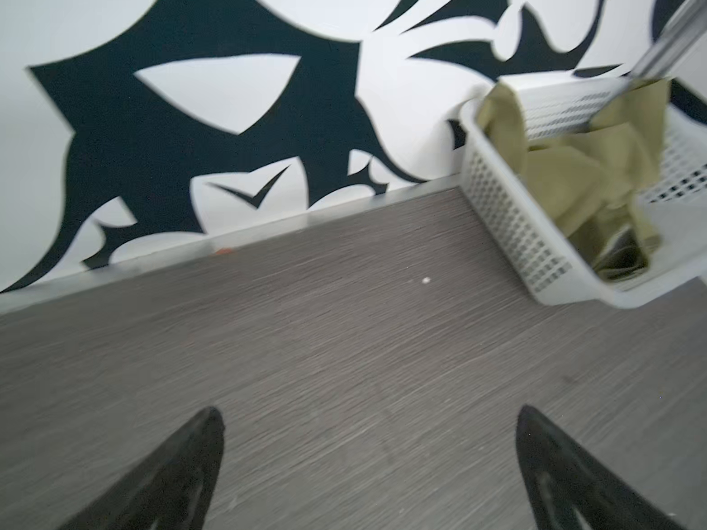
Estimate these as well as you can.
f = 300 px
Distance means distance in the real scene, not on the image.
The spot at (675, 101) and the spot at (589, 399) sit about 448 mm from each other.
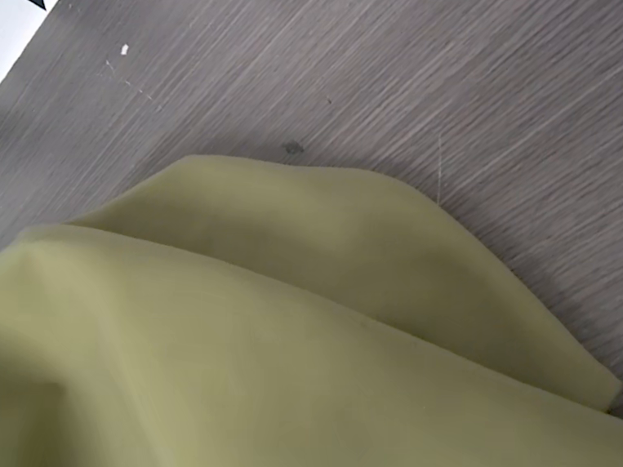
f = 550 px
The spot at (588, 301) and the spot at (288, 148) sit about 154 mm from each other.
